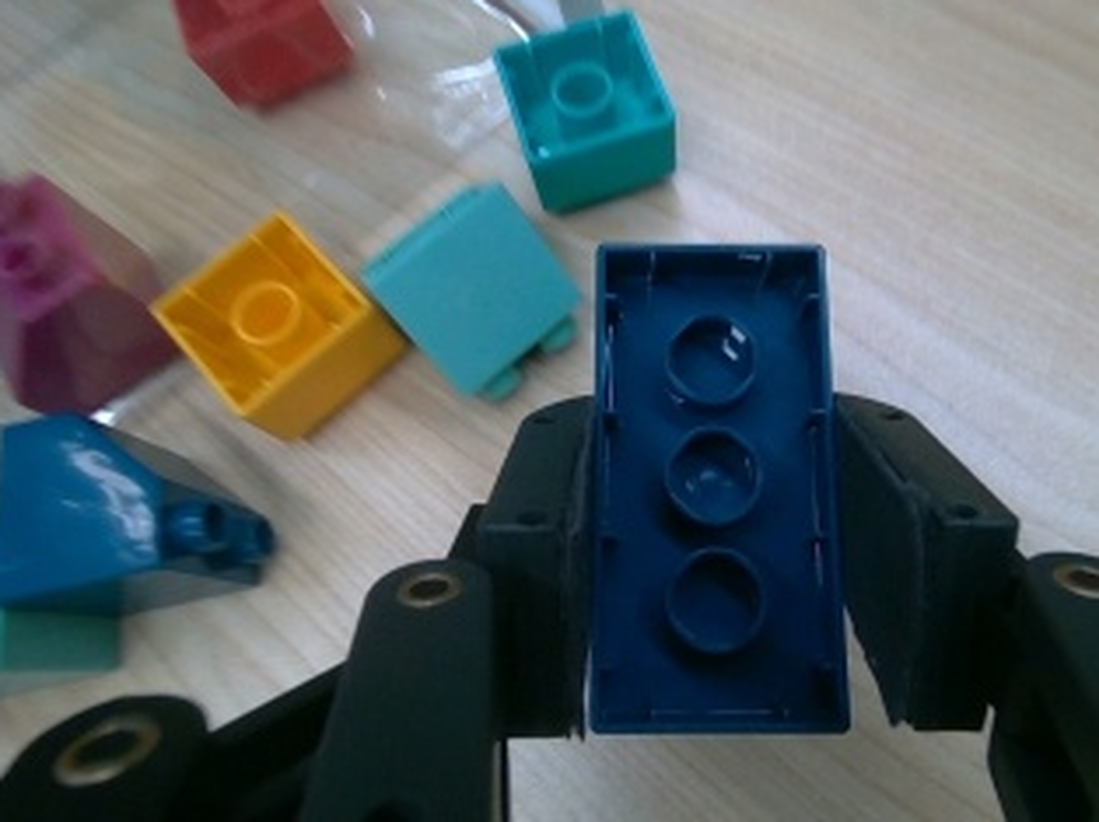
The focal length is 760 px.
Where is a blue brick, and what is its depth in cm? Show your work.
Location: (715, 620)
Edges: (719, 246), (719, 729)
Size in pixels = 729 - 246 = 483 px
True size: about 6.3 cm
Distance = focal length * true size / size in pixels = 760 * 6.3 / 483 = 9.9 cm
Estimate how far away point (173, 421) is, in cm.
16.4
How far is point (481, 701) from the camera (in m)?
0.06
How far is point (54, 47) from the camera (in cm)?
20.1
